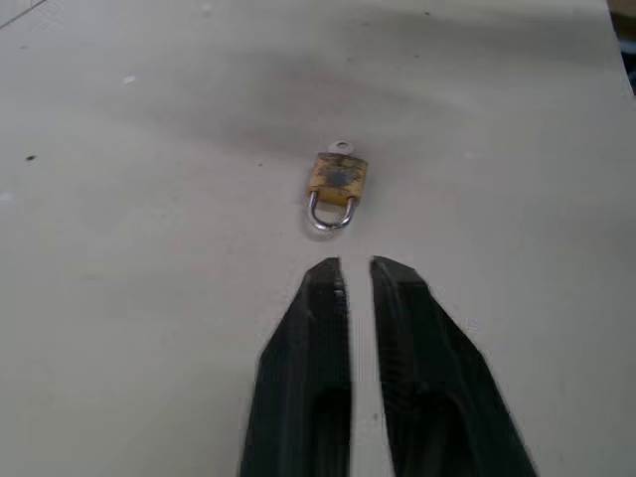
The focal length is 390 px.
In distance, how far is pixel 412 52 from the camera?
9.61 inches

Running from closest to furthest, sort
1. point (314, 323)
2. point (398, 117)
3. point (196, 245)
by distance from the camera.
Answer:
point (314, 323), point (196, 245), point (398, 117)

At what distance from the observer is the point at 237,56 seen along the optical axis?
0.23 m

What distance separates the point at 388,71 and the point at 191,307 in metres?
0.18

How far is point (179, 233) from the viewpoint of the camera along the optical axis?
0.504 feet

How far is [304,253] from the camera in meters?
0.15

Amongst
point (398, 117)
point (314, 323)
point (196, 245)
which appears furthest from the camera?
point (398, 117)

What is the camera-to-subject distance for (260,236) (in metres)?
0.16

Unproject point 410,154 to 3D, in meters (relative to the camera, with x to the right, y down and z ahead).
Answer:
(0.045, -0.041, 0.189)

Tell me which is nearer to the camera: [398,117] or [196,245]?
[196,245]

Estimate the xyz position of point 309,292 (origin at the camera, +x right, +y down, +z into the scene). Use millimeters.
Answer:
(-2, 10, 78)

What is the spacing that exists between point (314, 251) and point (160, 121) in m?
0.10

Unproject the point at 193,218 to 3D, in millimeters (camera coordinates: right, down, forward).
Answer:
(-50, -9, 158)

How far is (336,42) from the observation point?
0.24 metres

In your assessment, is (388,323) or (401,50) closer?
(388,323)

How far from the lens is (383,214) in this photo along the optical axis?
0.17 metres

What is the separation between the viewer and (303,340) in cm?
6.9

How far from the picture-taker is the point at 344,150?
0.19m

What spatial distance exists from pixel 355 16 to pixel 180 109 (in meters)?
0.14

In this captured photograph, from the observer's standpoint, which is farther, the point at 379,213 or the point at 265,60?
the point at 265,60

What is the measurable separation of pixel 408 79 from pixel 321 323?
19.6 centimetres

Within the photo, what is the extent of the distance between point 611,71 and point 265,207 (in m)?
0.25

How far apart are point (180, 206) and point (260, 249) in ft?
0.13
